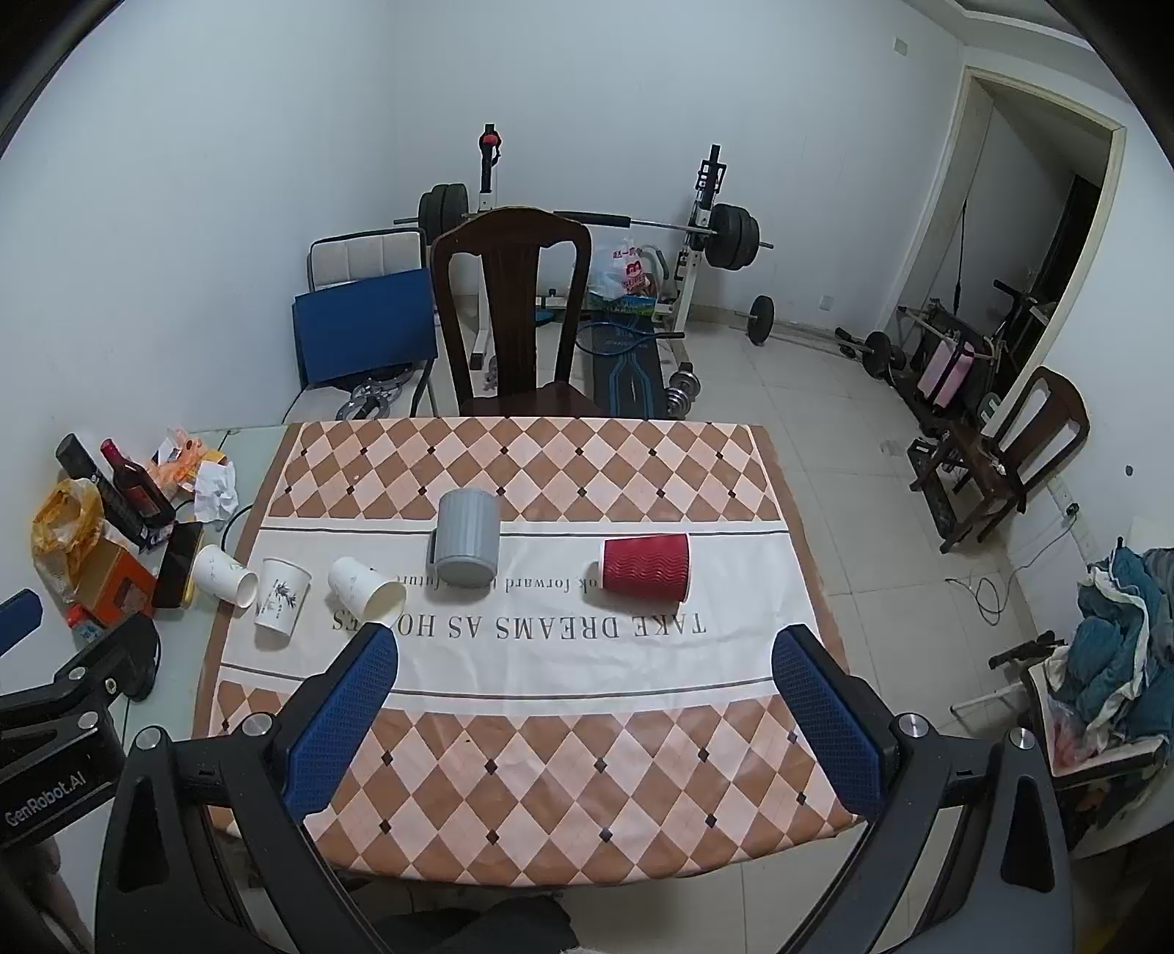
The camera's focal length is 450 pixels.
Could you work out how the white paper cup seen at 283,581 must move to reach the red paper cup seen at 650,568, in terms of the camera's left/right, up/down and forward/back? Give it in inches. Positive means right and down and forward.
(17.9, -0.9, 2.2)
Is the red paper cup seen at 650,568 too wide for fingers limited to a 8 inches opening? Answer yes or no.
no
